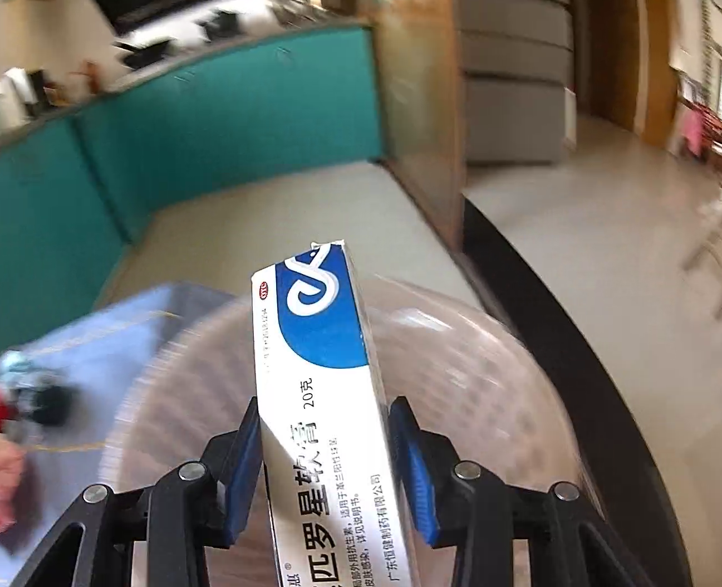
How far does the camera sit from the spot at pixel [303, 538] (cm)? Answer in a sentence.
The camera is separated from the spot at pixel [303, 538] by 8.0 centimetres.
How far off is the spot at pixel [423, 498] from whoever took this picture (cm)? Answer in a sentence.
From where the picture was taken, the spot at pixel [423, 498] is about 7.2 centimetres away.
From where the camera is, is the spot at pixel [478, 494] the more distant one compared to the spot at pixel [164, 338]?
No.
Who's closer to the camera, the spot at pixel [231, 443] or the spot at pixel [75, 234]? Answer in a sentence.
Of the spot at pixel [231, 443] and the spot at pixel [75, 234], the shallower in depth is the spot at pixel [231, 443].
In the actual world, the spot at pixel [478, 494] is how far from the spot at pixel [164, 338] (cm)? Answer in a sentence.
The spot at pixel [164, 338] lies at a distance from the spot at pixel [478, 494] of about 32.6 centimetres.
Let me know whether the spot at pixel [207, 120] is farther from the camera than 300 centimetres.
No.
